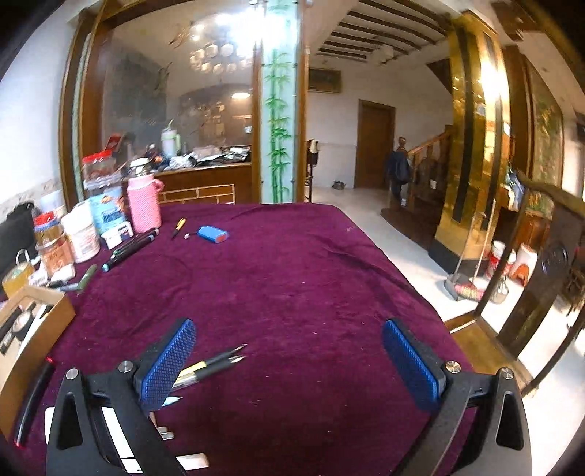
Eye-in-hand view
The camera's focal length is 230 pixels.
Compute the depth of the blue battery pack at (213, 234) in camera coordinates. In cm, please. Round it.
It's about 45 centimeters away.

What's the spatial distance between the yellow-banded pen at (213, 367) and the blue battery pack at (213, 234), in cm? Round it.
31 centimeters or so.

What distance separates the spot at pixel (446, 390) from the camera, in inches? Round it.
About 2 inches from the camera.

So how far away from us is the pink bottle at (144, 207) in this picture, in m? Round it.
The camera is 0.46 meters from the pink bottle at (144, 207).

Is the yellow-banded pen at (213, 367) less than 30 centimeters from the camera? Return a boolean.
true

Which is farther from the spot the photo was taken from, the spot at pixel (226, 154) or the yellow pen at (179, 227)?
The farther one is the spot at pixel (226, 154).

